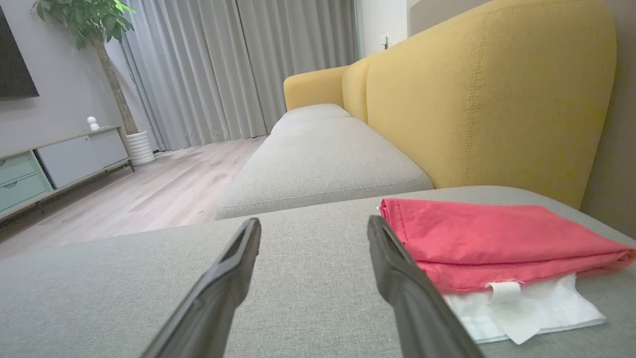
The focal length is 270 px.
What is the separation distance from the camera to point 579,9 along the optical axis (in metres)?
0.48

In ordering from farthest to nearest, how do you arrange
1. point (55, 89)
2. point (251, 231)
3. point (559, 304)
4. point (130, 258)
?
point (55, 89) → point (130, 258) → point (559, 304) → point (251, 231)

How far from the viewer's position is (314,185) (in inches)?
25.00

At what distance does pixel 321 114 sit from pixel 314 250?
169.9cm

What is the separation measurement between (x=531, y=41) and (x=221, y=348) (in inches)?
25.56

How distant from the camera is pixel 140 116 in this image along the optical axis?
3460 mm

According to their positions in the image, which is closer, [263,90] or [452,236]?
[452,236]

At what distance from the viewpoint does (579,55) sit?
0.48 meters

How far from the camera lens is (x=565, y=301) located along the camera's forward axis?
204 millimetres

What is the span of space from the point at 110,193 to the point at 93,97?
1.38 m

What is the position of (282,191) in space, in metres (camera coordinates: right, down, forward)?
(-0.087, 0.030, 0.636)

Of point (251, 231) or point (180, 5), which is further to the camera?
point (180, 5)

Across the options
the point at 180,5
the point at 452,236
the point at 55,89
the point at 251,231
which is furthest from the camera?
the point at 180,5

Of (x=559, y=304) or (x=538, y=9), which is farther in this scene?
(x=538, y=9)

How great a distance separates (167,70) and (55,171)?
2.07 m

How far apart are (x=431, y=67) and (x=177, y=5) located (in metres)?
3.71

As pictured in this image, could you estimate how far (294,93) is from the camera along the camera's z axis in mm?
2794

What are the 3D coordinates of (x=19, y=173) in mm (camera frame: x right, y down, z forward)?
(-2012, -47, 1647)

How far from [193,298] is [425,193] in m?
0.46

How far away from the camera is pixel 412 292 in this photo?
0.07m

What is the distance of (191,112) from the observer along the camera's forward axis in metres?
3.63

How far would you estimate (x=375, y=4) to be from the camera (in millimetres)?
2297

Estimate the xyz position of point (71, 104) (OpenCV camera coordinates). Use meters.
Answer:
(-2.397, -0.735, 2.497)
